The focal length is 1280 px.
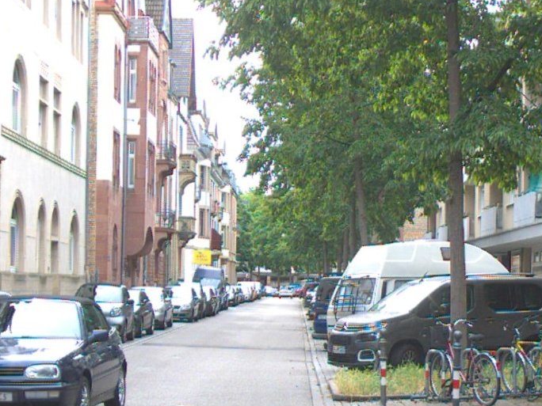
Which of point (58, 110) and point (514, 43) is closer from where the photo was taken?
point (514, 43)

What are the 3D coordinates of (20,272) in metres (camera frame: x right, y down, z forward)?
(-7.01, 1.89, 36.56)

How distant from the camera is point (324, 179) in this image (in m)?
50.7

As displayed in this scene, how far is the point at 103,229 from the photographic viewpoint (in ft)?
177

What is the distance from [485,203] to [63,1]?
2196 cm

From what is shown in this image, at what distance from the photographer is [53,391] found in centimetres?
1356

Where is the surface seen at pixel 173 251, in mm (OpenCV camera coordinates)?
(-6106, 2881, 80647)

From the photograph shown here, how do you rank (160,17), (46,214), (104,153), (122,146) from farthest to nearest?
(160,17), (122,146), (104,153), (46,214)

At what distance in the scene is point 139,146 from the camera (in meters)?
58.1

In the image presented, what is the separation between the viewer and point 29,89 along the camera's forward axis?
38.1m

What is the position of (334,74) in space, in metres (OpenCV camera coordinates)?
(1.18, -2.25, 23.74)

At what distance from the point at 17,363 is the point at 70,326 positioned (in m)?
1.91

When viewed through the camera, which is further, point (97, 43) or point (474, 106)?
point (97, 43)

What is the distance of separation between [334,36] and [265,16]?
173 inches

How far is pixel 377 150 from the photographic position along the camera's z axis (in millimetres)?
41835

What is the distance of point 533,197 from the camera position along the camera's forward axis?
43432mm

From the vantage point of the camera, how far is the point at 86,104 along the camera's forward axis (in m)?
48.2

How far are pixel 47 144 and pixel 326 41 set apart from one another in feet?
62.1

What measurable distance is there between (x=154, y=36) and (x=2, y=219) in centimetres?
2698

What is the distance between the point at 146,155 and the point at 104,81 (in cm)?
520

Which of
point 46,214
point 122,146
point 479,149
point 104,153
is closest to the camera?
point 479,149

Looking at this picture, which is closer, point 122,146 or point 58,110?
point 58,110

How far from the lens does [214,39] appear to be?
792 inches
